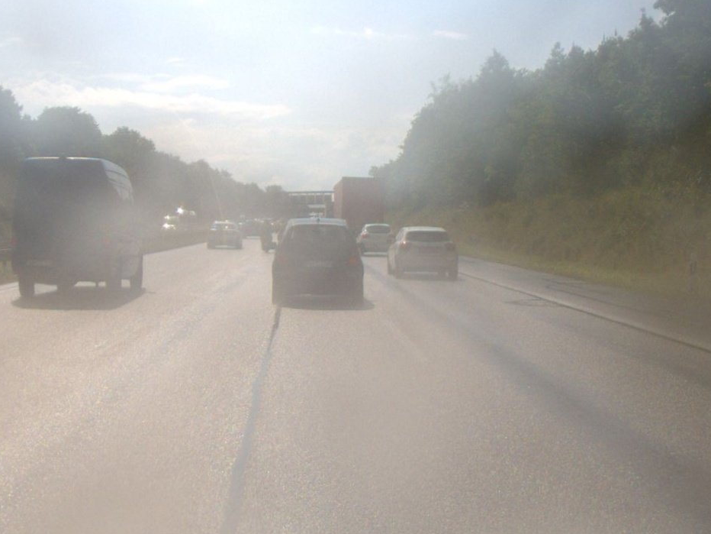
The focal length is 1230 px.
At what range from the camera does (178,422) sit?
30.9ft

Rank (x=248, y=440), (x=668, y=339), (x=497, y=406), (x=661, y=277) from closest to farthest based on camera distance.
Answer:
(x=248, y=440), (x=497, y=406), (x=668, y=339), (x=661, y=277)

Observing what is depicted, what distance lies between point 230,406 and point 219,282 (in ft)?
68.1

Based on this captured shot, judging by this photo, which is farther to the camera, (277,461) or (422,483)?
(277,461)

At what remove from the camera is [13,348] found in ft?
47.6

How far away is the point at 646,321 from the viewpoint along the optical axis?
19.7 m

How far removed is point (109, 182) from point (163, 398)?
43.3ft

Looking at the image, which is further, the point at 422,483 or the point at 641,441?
the point at 641,441

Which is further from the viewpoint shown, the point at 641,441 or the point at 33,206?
the point at 33,206

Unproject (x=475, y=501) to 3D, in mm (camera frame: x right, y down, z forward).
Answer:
(653, 1211, 6766)

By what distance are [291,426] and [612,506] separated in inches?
122

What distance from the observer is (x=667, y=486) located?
734 cm

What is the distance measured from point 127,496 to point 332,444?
194cm

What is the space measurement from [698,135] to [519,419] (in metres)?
42.8

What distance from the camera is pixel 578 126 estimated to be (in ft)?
216

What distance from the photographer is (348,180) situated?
73737 millimetres

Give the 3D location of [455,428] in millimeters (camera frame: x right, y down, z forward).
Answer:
(726, 1128, 9111)

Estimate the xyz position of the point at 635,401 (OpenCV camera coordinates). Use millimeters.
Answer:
(2381, 1085, 10594)

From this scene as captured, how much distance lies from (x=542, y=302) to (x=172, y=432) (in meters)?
15.7

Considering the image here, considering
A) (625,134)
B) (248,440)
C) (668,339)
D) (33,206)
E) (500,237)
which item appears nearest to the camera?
(248,440)

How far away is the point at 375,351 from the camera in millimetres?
14657

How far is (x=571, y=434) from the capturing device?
9.13m

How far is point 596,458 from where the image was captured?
26.6 feet
